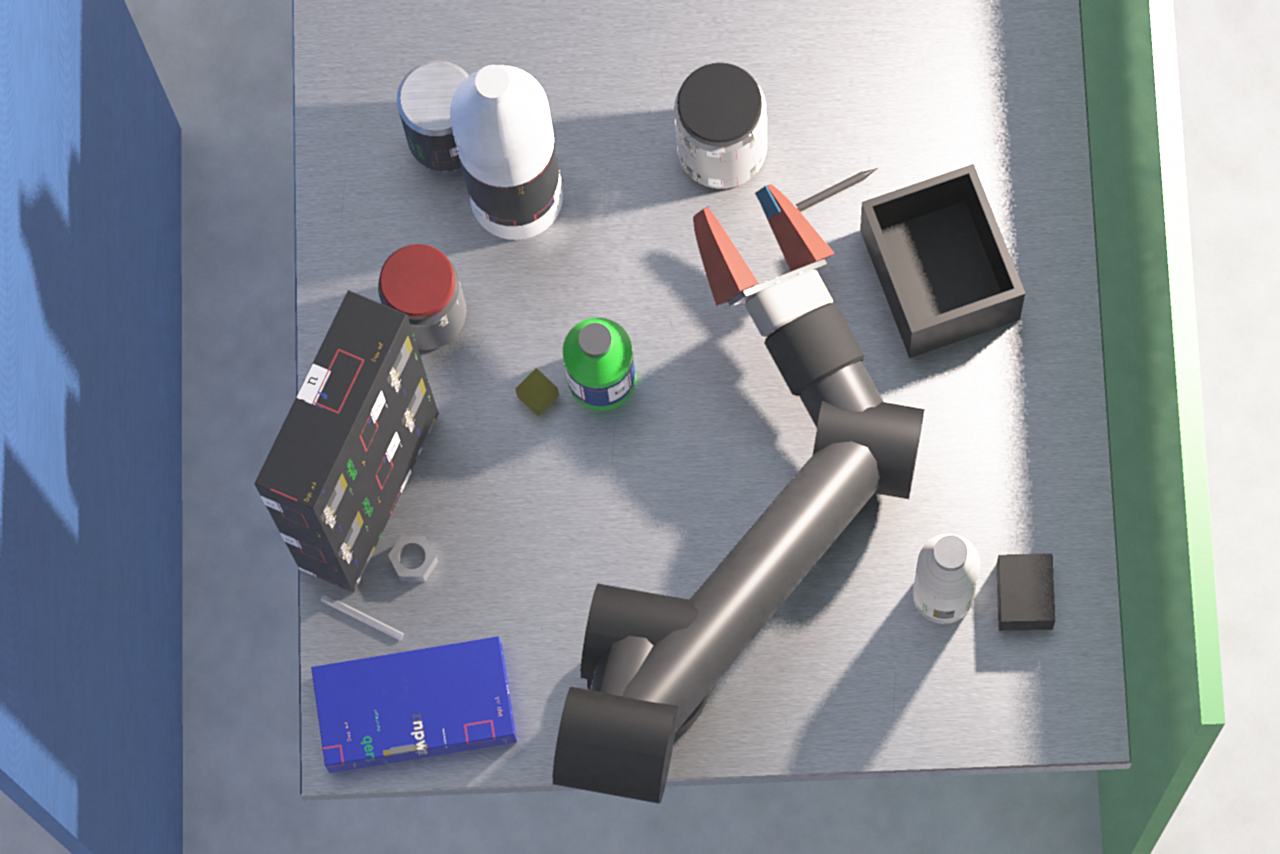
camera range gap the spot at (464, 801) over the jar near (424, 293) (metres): 0.80
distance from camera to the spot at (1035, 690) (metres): 3.56
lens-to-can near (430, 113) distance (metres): 3.61
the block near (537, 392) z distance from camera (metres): 3.62
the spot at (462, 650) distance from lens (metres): 3.55
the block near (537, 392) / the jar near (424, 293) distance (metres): 0.15
